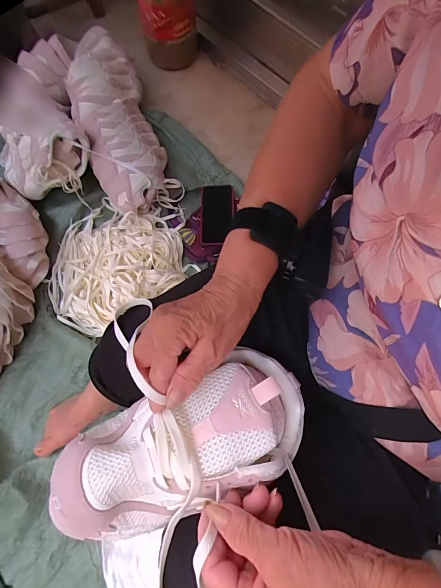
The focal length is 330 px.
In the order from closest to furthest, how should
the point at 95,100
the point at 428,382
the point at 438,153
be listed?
the point at 438,153
the point at 428,382
the point at 95,100

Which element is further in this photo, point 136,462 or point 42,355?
point 42,355

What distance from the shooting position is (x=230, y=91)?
1.099 metres

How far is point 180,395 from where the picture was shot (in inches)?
10.01

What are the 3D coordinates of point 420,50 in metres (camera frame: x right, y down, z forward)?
(0.110, -0.135, 0.182)

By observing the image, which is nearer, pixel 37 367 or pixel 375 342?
pixel 375 342

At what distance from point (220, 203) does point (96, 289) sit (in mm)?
373

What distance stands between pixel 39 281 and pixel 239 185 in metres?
0.543

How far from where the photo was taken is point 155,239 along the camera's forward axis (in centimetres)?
77.8

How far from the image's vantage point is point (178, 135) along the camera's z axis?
0.920 m

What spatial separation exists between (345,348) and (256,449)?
0.117 m

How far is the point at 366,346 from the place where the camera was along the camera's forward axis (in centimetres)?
27.8

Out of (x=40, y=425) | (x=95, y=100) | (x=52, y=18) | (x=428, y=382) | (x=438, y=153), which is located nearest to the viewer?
(x=438, y=153)

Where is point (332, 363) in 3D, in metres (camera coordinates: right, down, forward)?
(0.104, 0.065, 0.308)

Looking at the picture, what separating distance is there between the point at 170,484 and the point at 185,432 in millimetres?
39

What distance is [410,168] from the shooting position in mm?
196

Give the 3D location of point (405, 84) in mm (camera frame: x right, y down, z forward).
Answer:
(108, -122, 192)

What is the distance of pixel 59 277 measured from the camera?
2.540ft

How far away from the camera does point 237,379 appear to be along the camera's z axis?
10.84 inches

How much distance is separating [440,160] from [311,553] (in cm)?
24.1

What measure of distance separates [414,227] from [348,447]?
213mm

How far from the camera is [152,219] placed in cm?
83.1

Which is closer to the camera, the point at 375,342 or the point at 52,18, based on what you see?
the point at 375,342
